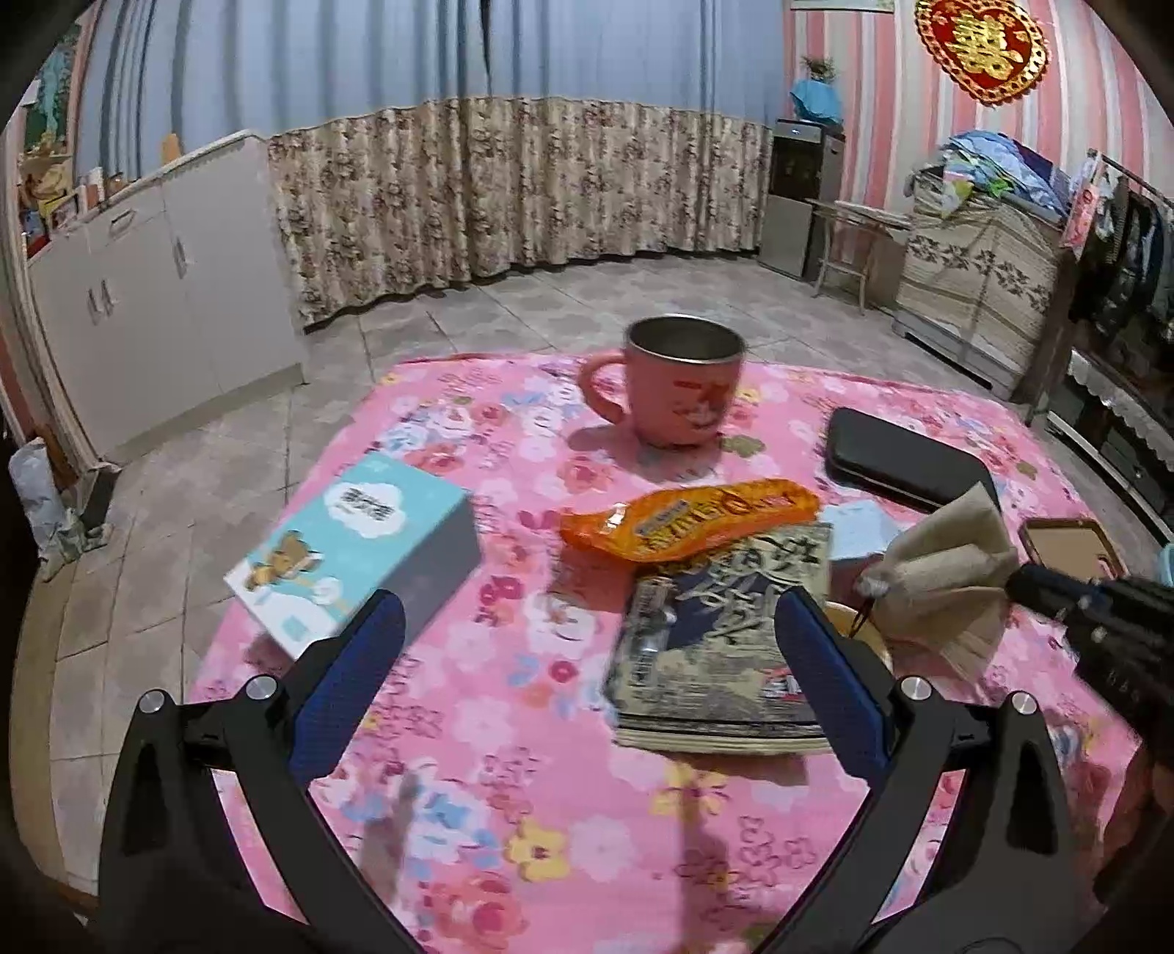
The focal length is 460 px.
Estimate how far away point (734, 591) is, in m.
0.181
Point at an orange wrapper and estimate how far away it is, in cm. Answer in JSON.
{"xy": [689, 516], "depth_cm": 21.5}
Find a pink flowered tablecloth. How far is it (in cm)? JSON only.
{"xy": [514, 733], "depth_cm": 15.5}
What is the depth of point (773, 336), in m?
1.635
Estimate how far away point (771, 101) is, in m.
2.003
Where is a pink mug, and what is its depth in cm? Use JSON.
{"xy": [678, 388], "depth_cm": 25.6}
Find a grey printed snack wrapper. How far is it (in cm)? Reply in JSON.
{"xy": [723, 646], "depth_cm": 16.3}
